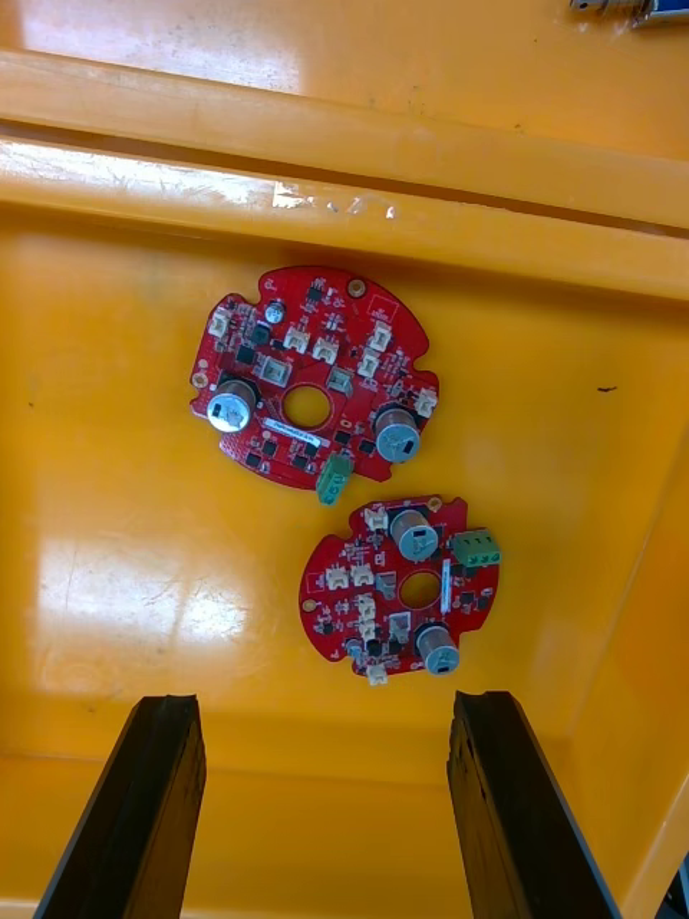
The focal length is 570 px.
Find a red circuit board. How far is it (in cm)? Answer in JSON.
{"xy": [326, 313], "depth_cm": 20.5}
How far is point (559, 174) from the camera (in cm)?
15.1
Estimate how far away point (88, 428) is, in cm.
22.8
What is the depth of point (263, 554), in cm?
25.1
